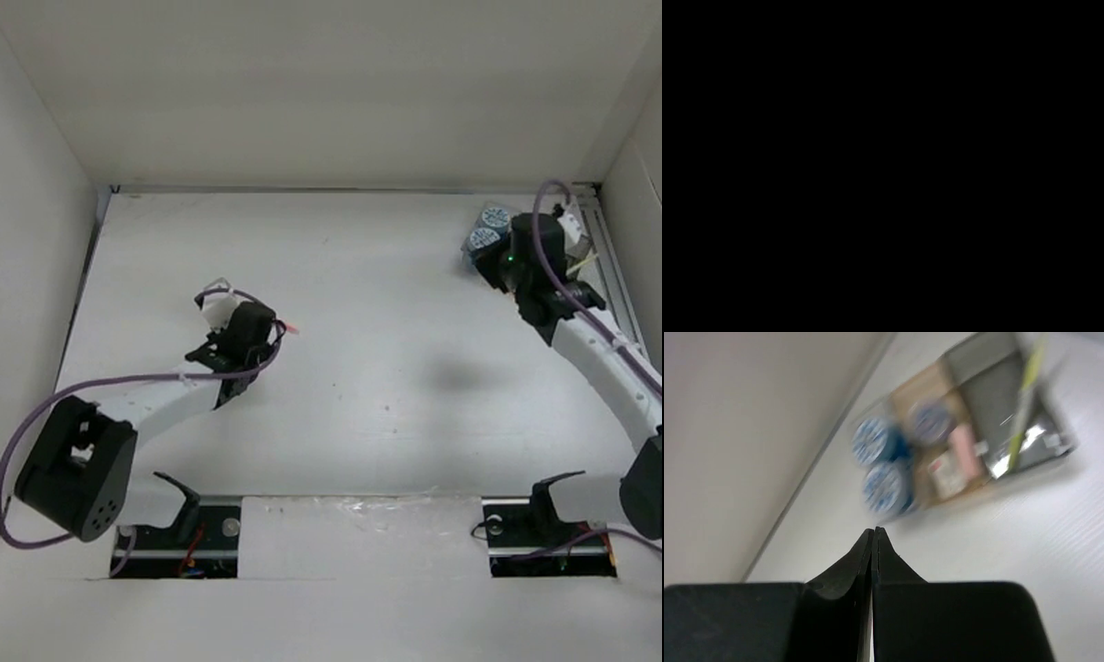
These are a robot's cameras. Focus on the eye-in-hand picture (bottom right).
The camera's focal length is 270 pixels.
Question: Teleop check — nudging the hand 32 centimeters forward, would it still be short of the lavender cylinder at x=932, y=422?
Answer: No

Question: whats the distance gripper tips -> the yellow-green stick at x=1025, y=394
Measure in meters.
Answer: Roughly 0.228 meters.

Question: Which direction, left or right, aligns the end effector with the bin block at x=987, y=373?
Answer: Should be right.

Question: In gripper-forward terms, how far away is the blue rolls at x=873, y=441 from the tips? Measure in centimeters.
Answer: That'd be 19.8 centimeters.

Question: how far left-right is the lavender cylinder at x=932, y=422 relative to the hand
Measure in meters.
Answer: 0.063 meters right, approximately.

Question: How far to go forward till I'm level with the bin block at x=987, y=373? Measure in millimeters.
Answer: Roughly 258 millimeters ahead of the tips.

